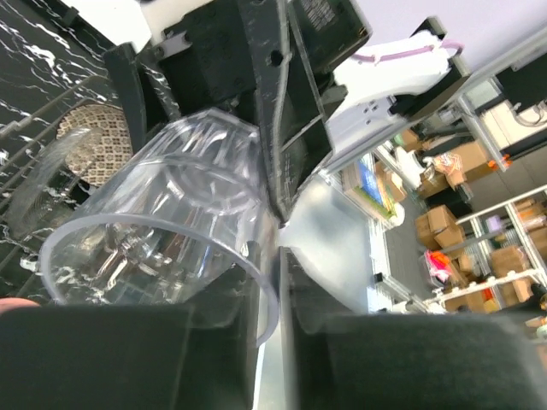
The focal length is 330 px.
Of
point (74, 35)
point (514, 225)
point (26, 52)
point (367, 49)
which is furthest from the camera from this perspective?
point (514, 225)

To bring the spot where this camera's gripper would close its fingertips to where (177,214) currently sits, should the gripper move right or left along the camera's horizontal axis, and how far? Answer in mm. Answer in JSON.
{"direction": "left", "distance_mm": 28}

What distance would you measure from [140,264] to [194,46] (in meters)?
0.132

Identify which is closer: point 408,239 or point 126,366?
point 126,366

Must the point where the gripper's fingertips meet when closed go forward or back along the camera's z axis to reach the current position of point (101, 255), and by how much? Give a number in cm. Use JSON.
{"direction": "back", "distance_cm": 1.8}

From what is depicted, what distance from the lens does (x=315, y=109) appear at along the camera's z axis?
189 mm

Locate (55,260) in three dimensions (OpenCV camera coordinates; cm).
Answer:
(-7.3, 1.7, 10.9)

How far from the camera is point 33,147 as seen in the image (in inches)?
17.62

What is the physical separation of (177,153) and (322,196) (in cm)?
83.3

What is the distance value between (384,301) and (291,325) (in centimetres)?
91.8

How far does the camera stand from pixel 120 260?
0.453 feet

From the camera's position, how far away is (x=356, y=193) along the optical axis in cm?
103.3

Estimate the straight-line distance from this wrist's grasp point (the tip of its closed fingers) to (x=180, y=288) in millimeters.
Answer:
44

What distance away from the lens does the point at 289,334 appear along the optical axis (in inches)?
3.70

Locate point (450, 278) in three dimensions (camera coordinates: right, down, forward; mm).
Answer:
(1704, 677, 3201)

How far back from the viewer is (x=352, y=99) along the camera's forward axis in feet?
1.229

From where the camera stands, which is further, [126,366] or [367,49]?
[367,49]

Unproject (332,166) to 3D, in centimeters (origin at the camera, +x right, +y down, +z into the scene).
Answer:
(17.5, -12.4, 100.4)

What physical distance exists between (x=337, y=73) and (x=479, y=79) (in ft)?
2.038

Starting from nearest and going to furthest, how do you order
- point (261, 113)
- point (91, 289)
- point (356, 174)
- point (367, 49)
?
point (91, 289) < point (261, 113) < point (367, 49) < point (356, 174)

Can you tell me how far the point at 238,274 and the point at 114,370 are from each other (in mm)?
75

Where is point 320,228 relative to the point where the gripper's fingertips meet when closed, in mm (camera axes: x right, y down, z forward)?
(122, 34, 718)

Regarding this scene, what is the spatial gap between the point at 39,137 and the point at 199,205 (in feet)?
1.519

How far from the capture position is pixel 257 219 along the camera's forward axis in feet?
0.403

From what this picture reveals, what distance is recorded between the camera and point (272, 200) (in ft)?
0.486

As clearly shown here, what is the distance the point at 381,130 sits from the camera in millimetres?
923
